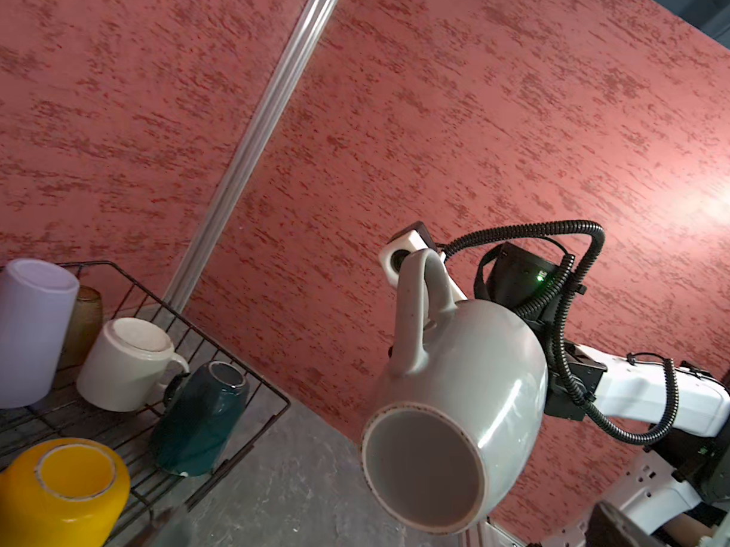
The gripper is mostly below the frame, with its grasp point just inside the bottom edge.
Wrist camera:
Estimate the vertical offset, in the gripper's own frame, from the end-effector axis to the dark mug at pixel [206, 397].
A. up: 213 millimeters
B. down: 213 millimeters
B.
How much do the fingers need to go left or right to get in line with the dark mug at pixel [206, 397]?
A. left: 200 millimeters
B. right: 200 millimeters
A.
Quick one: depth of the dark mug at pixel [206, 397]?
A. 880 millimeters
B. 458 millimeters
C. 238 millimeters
B.
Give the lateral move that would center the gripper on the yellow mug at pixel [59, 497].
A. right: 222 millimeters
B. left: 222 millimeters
B.
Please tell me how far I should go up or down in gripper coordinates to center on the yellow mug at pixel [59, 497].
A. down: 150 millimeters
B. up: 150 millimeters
A.
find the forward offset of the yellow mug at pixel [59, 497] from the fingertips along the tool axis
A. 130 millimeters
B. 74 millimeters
A.
